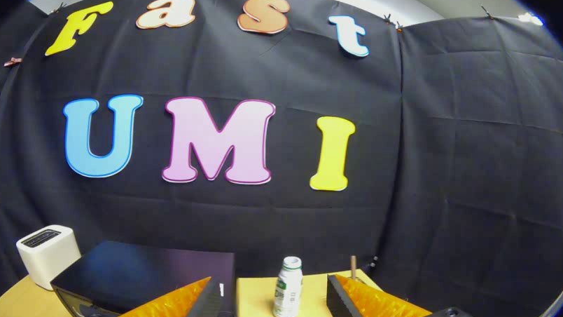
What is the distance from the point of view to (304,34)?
86.2 centimetres

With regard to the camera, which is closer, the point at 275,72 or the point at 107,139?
the point at 107,139

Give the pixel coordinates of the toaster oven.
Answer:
[150, 287]

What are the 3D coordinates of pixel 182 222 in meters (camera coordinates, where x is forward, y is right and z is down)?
(0.725, -0.350, 0.251)

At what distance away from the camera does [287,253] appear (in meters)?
0.837

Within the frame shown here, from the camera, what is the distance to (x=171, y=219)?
714 millimetres

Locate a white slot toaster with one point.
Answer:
[48,256]

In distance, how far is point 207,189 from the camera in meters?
0.755

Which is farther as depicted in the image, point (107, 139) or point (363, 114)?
point (363, 114)

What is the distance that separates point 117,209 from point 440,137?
131.4 centimetres

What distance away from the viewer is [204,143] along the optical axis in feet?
2.469

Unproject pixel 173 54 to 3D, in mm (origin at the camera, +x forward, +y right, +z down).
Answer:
(711, -395, -462)

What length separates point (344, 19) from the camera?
927 mm

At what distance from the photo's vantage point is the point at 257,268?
80.1 centimetres

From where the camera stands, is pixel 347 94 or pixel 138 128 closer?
pixel 138 128

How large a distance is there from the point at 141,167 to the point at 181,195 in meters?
0.184

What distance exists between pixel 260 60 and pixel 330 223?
2.598 feet

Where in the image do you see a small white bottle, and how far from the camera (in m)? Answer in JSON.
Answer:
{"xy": [288, 287], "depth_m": 0.387}

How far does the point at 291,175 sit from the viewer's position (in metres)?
0.842

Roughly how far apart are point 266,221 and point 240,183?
189 mm
